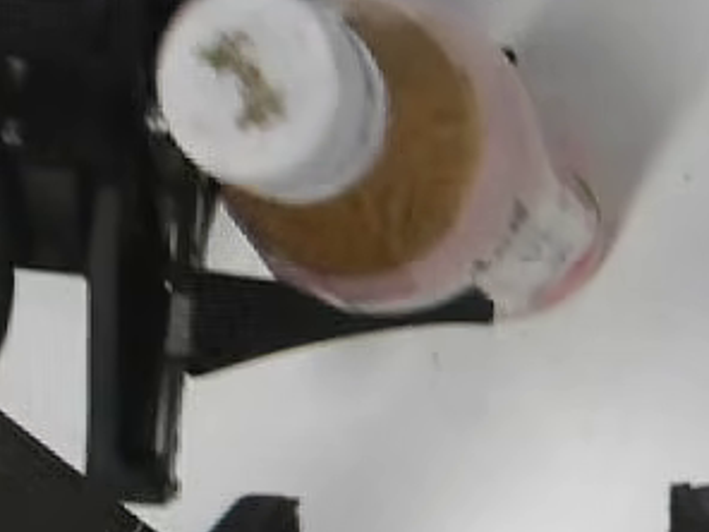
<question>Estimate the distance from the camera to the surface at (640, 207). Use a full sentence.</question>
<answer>Measured from the camera, the surface at (640, 207) is 38.1 cm away.</answer>
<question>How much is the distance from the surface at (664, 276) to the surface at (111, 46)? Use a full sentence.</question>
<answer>The straight-line distance between the surface at (664, 276) and the surface at (111, 46) is 19.4 cm.</answer>
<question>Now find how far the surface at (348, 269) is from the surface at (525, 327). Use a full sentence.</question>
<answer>distance from the surface at (525, 327) to the surface at (348, 269) is roughly 17.6 cm</answer>
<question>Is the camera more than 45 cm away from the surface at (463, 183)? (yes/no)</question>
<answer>no</answer>
